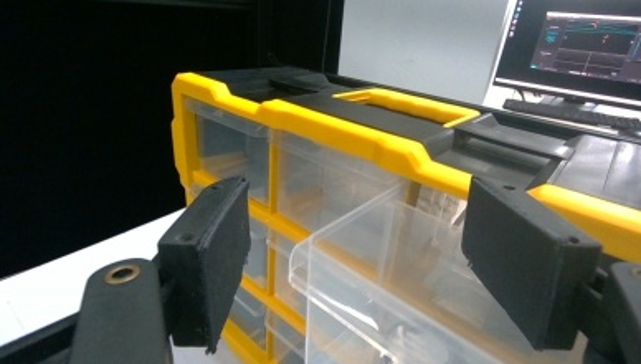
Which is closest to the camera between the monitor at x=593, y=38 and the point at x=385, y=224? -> point at x=385, y=224
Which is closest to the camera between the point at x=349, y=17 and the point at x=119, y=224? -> point at x=119, y=224
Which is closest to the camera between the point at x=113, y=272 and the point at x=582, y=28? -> point at x=113, y=272
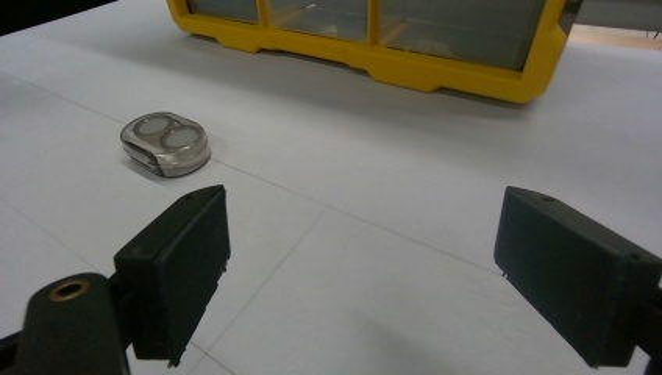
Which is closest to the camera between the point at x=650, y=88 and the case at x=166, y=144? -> case at x=166, y=144
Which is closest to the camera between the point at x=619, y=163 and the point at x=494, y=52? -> point at x=619, y=163
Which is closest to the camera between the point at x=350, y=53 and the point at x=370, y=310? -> point at x=370, y=310
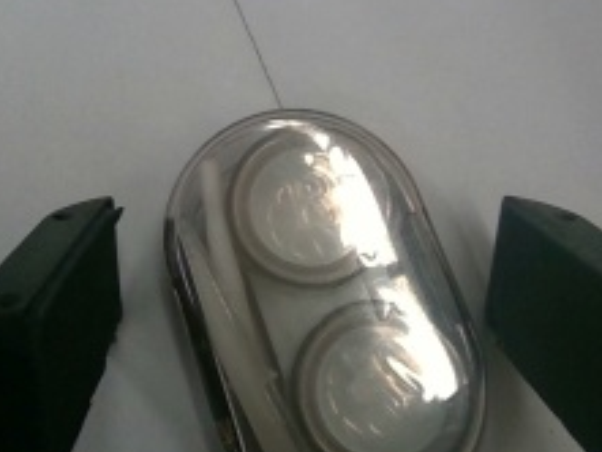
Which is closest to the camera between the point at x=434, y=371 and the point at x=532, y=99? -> point at x=434, y=371
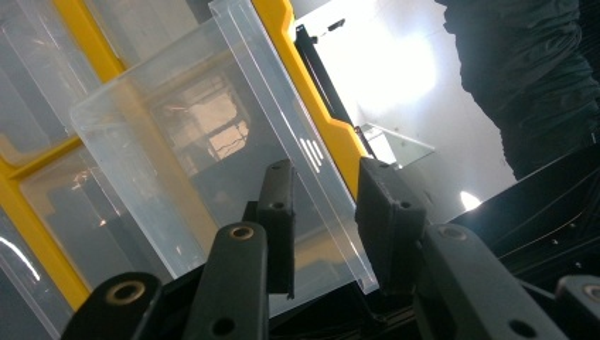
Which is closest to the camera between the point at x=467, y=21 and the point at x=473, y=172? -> point at x=467, y=21
